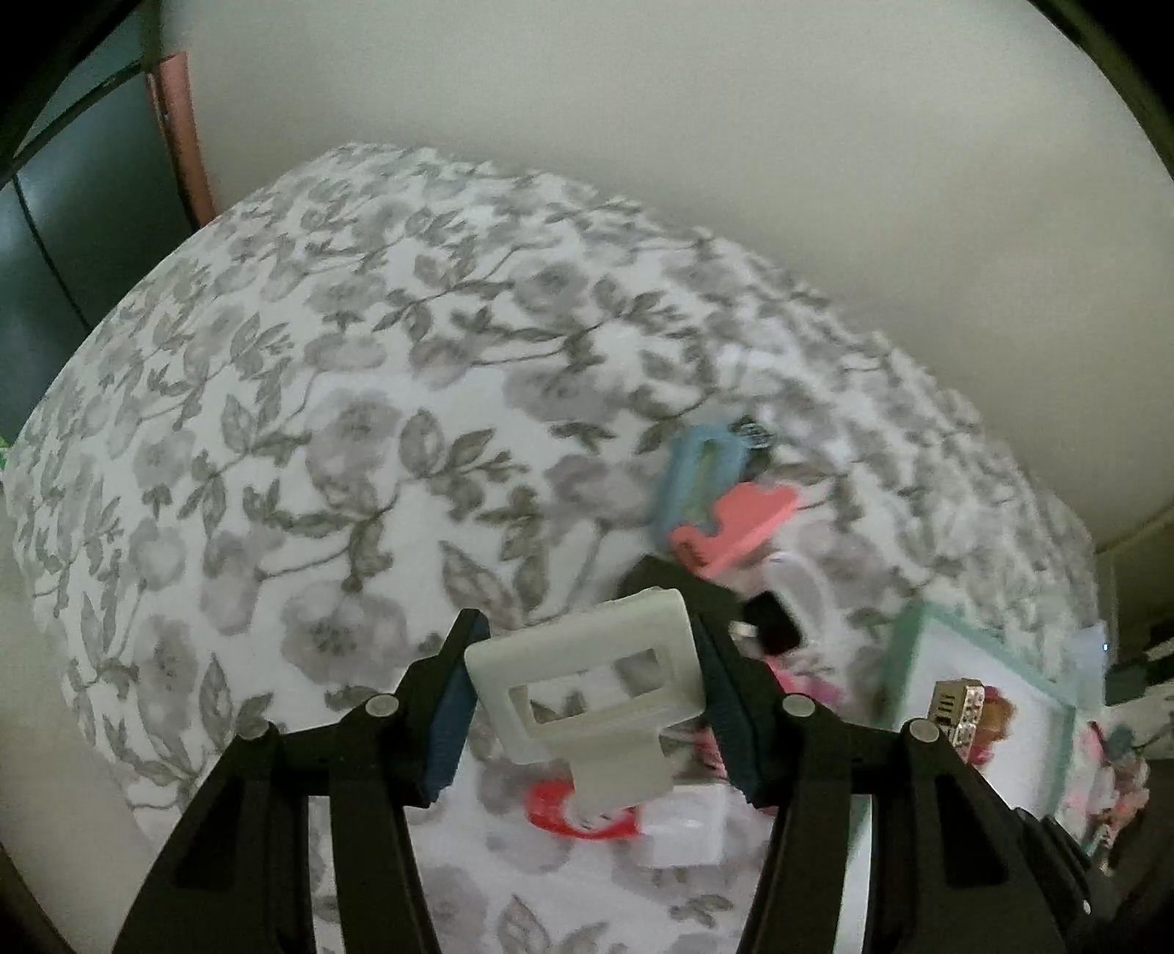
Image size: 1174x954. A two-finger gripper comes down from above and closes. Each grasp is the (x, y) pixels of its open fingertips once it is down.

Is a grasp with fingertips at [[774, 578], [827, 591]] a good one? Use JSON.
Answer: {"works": false, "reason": "slips"}

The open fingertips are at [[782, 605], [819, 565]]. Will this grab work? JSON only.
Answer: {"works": true}

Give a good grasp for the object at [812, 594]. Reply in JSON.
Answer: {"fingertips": [[784, 601], [813, 563]]}

